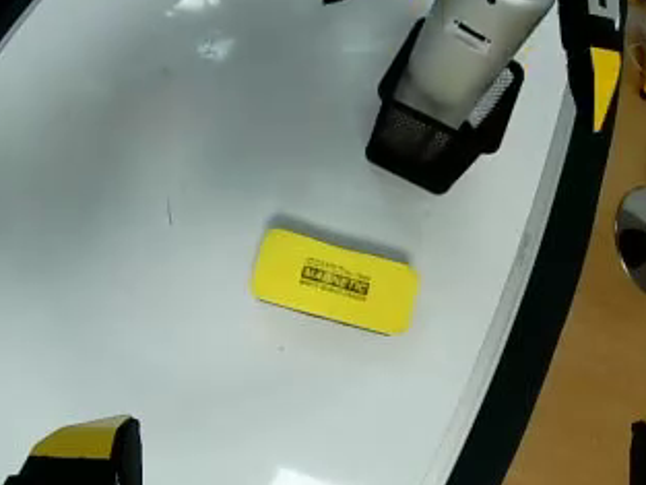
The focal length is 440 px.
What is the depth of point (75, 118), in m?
0.300
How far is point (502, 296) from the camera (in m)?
0.333
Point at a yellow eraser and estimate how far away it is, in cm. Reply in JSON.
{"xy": [308, 275], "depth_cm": 28.3}
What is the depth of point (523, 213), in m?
0.351
